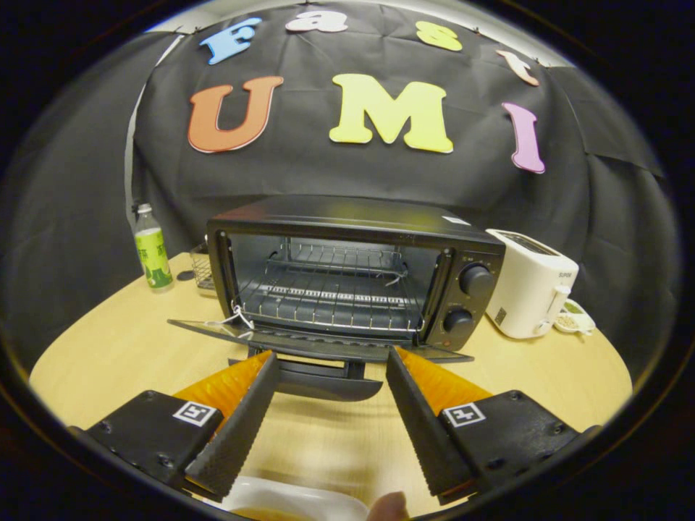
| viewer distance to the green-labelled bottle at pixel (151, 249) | 34.4 cm |
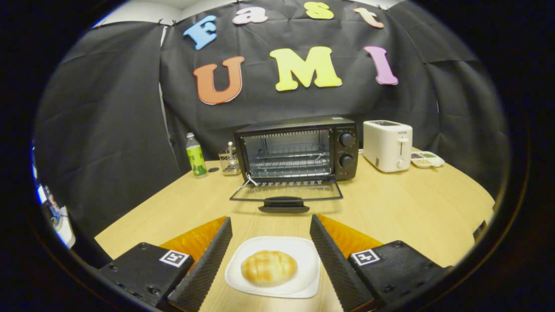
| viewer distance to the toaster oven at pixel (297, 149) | 61.1 cm |
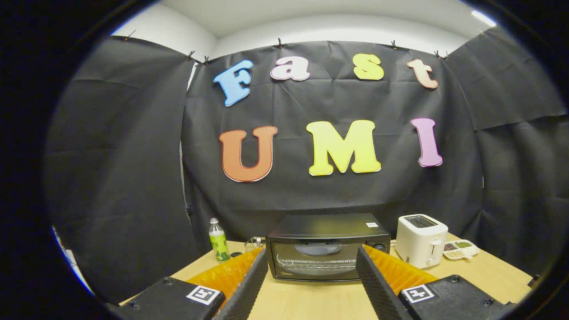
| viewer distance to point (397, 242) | 49.5 cm |
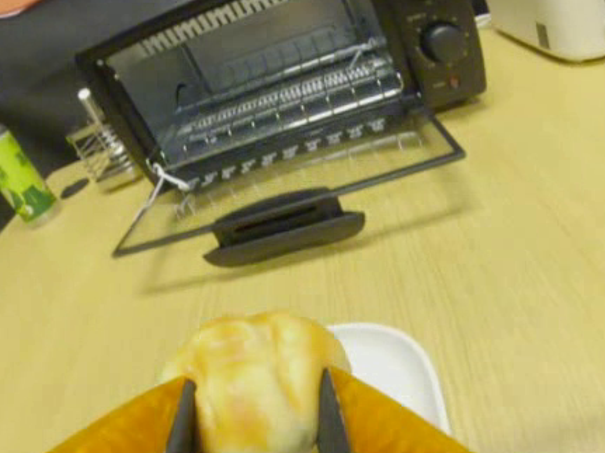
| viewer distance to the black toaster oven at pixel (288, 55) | 52.0 cm |
